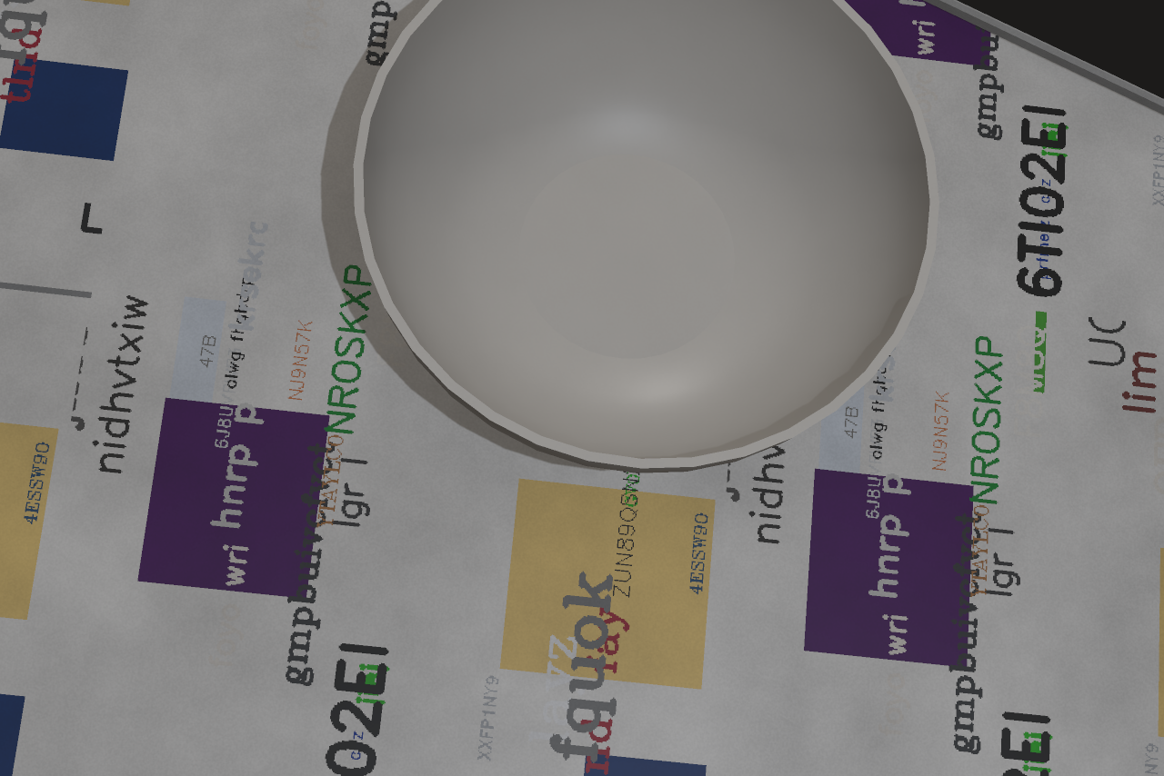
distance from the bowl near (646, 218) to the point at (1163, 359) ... 0.19 m.
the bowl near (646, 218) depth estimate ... 0.74 m.
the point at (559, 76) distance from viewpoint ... 0.74 m.
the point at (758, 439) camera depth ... 0.67 m.
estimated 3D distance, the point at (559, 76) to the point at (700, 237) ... 0.07 m.
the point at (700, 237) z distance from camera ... 0.74 m.
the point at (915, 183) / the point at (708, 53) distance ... 0.09 m.
